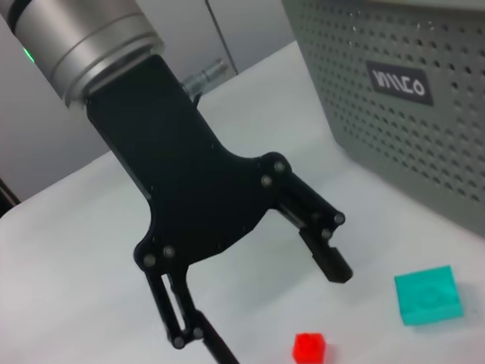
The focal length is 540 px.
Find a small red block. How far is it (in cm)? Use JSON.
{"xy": [309, 347], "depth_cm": 31.8}
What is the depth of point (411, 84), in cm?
30.1
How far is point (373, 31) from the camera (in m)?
0.306
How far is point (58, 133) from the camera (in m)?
0.826
